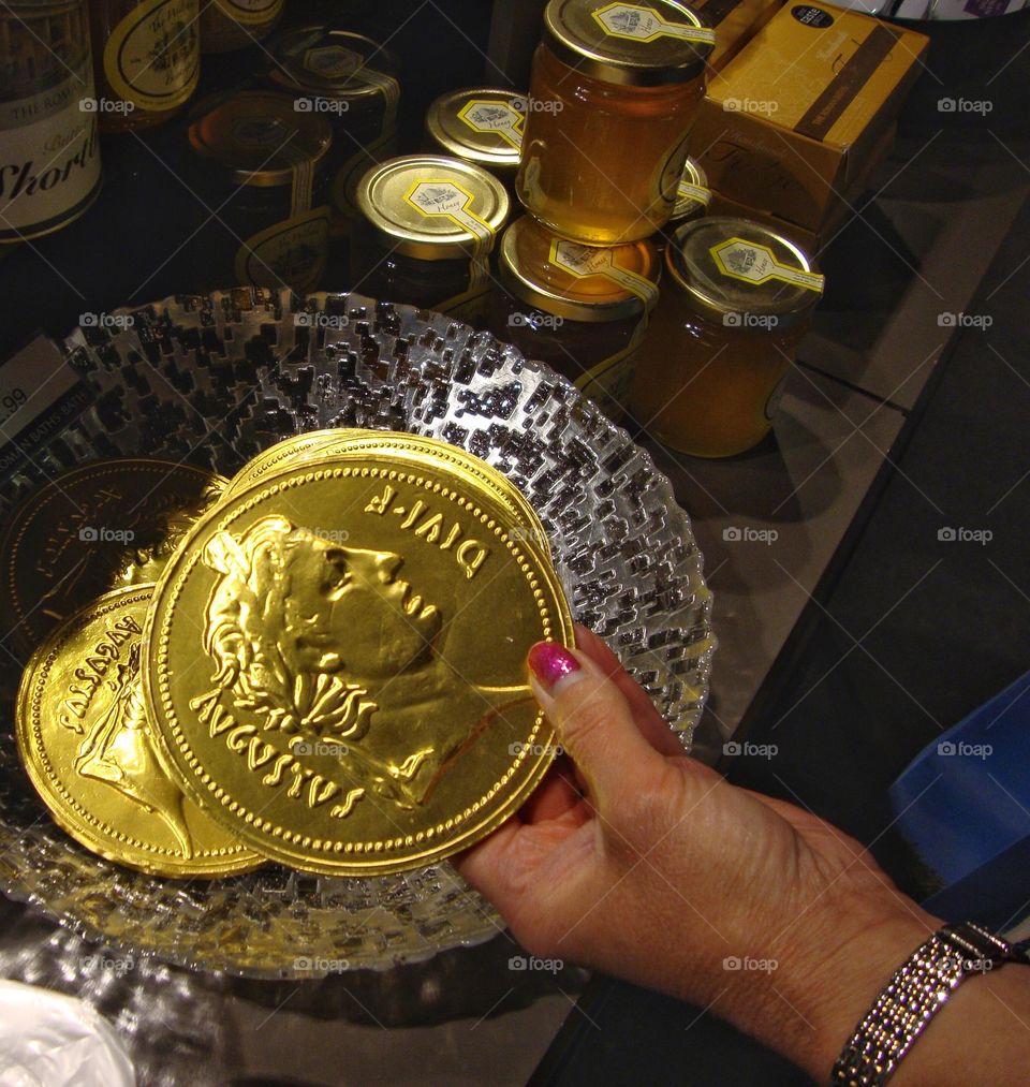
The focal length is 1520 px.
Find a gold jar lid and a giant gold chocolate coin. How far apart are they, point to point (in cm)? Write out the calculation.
Gold jar lid: pixel (577, 274), depth ≈ 63.2 cm
Giant gold chocolate coin: pixel (353, 664), depth ≈ 49.6 cm
Gap in the image plane ≈ 17.0 cm
Depth gap = 63.2 - 49.6 = 13.6 cm
Straight-line distance = sqrt(gap in the image plane^2 + depth gap^2) = sqrt(17.0^2 + 13.6^2) = 21.8 cm
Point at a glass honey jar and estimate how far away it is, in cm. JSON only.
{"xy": [723, 336], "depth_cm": 66.6}
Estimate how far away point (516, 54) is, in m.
0.776
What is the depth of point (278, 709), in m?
0.493
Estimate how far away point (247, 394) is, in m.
0.647
